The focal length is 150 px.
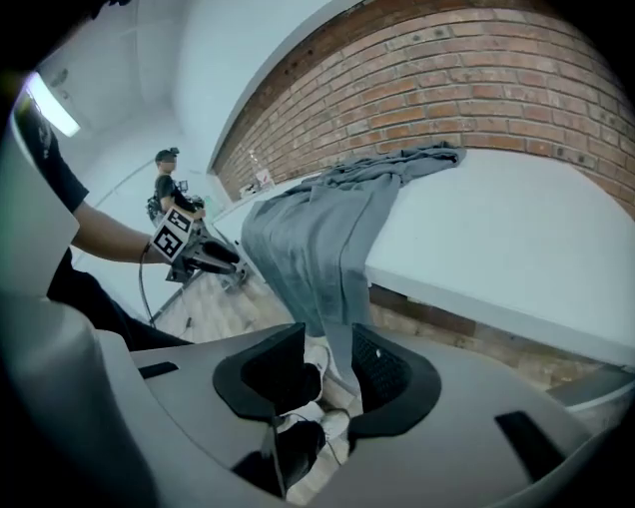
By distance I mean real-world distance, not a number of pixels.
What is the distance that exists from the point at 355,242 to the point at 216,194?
10.054 ft

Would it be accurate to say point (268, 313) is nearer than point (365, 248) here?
No

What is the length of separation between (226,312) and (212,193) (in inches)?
83.37

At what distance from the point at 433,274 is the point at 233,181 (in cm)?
245.3

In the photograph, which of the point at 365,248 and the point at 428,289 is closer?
the point at 428,289

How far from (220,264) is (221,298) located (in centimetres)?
172.3

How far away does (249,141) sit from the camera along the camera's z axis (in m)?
1.097

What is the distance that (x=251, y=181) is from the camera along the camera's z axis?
1.534 metres

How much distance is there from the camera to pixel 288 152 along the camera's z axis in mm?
929

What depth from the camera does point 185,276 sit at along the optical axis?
0.966 ft

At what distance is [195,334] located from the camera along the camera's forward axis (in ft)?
4.293

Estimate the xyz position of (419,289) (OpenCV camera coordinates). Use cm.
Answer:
(7.5, 2.7, 9.6)

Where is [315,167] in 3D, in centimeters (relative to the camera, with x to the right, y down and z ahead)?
(-2.0, -55.1, 87.9)

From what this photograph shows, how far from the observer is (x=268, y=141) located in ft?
3.185

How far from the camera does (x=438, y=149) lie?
23.1cm

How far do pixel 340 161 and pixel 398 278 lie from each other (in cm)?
82.7

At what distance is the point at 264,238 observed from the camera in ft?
0.845

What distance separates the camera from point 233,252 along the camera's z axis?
364 millimetres

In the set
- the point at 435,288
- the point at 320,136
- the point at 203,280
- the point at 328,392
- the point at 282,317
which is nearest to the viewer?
the point at 435,288

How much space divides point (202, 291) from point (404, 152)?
8.962 feet

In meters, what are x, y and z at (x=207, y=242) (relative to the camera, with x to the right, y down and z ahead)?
(-0.270, -0.029, 0.325)

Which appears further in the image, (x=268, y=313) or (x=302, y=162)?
(x=268, y=313)

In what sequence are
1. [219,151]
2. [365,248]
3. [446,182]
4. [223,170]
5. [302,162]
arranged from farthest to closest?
[223,170] → [219,151] → [302,162] → [446,182] → [365,248]
